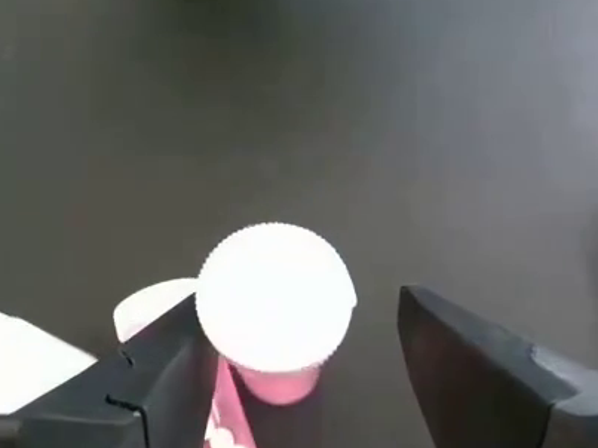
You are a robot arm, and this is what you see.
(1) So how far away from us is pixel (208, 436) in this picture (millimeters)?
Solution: Approximately 116 mm.
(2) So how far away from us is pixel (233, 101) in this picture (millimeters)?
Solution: Approximately 185 mm.
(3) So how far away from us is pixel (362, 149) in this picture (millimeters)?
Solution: Approximately 172 mm.
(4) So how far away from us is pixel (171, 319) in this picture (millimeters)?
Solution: Approximately 87 mm.
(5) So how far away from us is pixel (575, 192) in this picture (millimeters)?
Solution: Approximately 161 mm.
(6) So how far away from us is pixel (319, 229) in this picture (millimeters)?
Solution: Approximately 158 mm.
